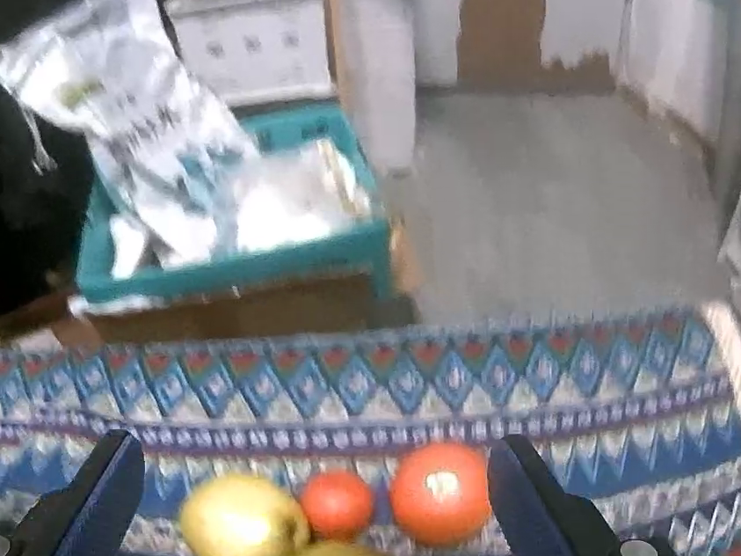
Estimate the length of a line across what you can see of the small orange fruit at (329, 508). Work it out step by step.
True size ≈ 4.3 cm
Edge pixels: (307, 518), (371, 490)
Apparent size = √((371 - 307)² + (518 - 490)²) = 70 px
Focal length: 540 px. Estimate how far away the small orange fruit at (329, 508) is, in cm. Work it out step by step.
Distance from the camera = focal length · true size / apparent size = 540 · 4.3 / 70 = 33.2 cm
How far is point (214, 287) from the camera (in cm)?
57.4
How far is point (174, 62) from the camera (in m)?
0.62
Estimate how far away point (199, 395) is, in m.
0.41
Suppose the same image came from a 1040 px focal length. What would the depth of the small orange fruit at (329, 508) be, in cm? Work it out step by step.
Distance from the camera = focal length · true size / apparent size = 1040 · 4.3 / 70 = 63.9 cm
